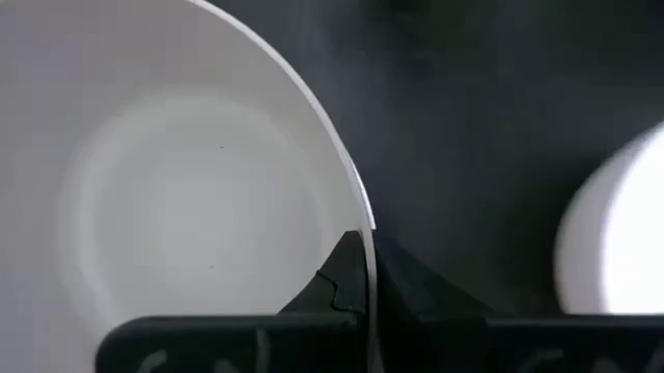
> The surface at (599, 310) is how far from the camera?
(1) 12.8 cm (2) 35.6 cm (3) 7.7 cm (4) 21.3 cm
(1)
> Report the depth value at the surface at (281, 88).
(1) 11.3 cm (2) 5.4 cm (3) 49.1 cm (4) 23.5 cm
(1)
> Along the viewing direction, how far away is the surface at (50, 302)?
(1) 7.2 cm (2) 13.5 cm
(2)
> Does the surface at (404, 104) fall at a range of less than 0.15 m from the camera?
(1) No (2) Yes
(1)
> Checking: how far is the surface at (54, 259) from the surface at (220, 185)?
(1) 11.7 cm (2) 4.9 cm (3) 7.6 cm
(3)
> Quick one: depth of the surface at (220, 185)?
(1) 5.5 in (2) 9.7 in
(1)
